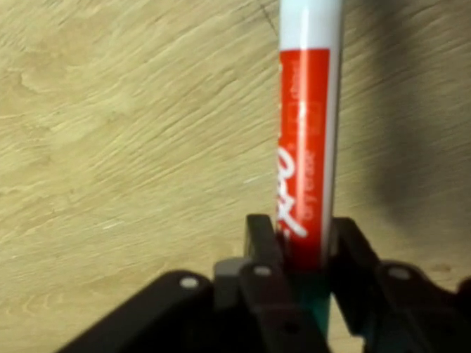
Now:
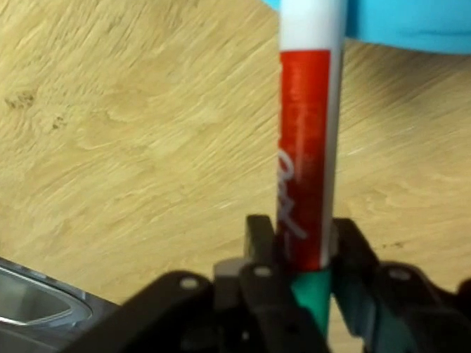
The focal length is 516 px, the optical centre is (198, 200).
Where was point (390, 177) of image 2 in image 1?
hidden
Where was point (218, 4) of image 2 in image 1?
out of view
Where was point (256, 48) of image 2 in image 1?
[185, 32]
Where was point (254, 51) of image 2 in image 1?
[182, 35]
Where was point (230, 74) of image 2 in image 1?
[153, 57]
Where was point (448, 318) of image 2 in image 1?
on the gripper
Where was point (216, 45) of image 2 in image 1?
[148, 19]
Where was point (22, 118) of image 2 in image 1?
out of view
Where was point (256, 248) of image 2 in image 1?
on the gripper
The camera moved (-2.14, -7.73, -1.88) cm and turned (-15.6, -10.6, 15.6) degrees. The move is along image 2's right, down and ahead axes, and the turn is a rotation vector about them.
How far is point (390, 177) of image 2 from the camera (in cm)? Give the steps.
Same point in image 1: hidden, so can't triangulate
Depth ~ 31.4 cm
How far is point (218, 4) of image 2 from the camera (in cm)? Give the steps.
Same point in image 1: out of view, so can't triangulate
Depth ~ 22.4 cm
